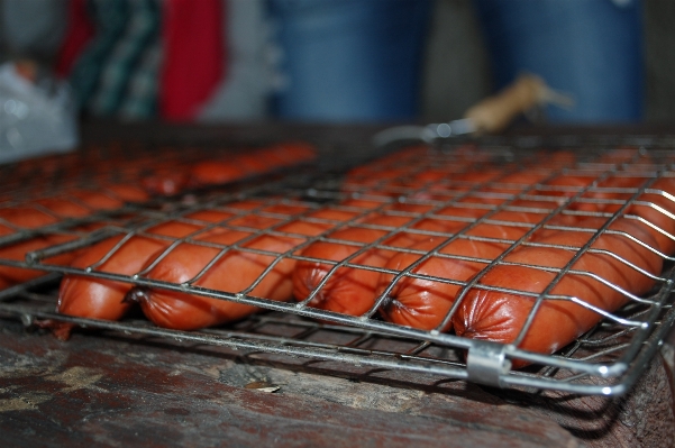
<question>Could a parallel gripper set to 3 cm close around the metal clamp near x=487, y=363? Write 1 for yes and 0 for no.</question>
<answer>1</answer>
